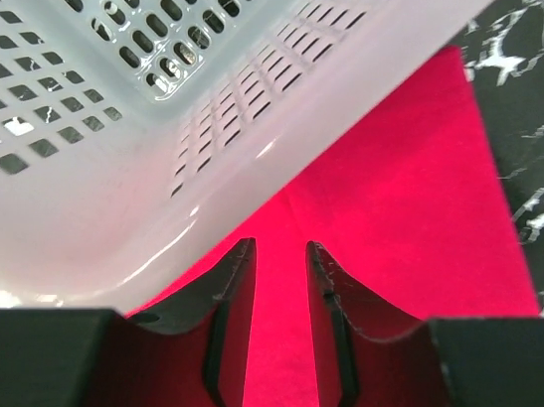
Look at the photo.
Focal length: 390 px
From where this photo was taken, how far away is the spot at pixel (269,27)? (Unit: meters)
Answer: 0.164
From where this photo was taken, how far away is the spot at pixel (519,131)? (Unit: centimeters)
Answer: 18.8
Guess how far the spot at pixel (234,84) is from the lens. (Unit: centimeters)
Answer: 14.7
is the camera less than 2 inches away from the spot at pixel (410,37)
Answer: nope
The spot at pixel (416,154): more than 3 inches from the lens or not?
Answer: yep
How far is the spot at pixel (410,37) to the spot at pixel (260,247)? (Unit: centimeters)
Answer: 14.8
